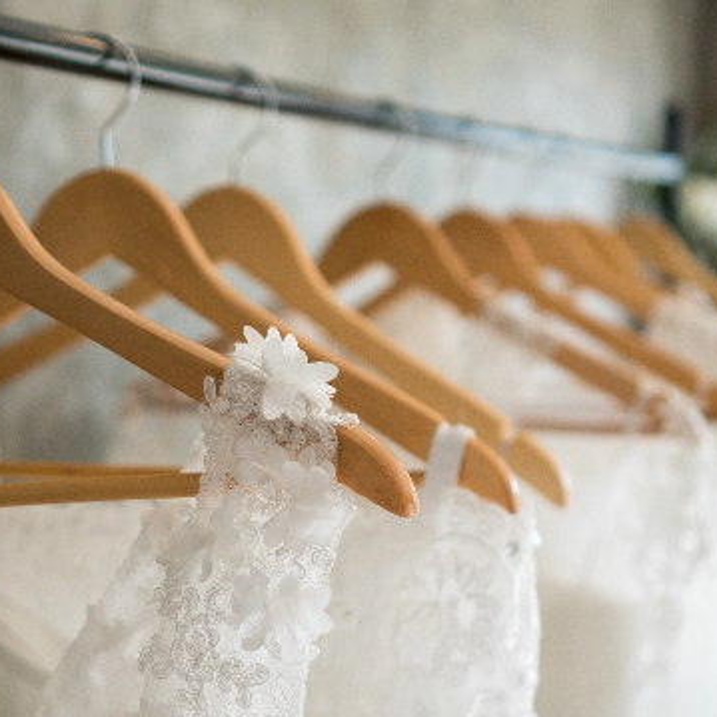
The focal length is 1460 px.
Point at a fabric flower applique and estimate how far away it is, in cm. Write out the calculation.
Pixel: (286, 376)
Edges: (244, 328), (322, 410)
Size in the image = √((322 − 244)² + (410 − 328)²) = 113 px
Physical size ≈ 4.6 cm
Distance from the camera = focal length × physical size / size in the image = 1460 × 4.6 / 113 = 59.4 cm
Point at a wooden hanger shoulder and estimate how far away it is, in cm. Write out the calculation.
Pixel: (316, 298)
Edges: (196, 198), (564, 498)
Size in the image = √((564 − 196)² + (498 − 198)²) = 475 px
Physical size ≈ 26.4 cm
Distance from the camera = focal length × physical size / size in the image = 1460 × 26.4 / 475 = 81.1 cm
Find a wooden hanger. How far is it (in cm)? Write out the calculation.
Pixel: (218, 302)
Edges: (58, 190), (514, 494)
Size in the image = √((514 − 58)² + (494 − 190)²) = 548 px
Physical size ≈ 26.9 cm
Distance from the camera = focal length × physical size / size in the image = 1460 × 26.9 / 548 = 71.7 cm
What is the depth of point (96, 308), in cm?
63.5
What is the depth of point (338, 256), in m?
0.97
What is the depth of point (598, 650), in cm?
78.6
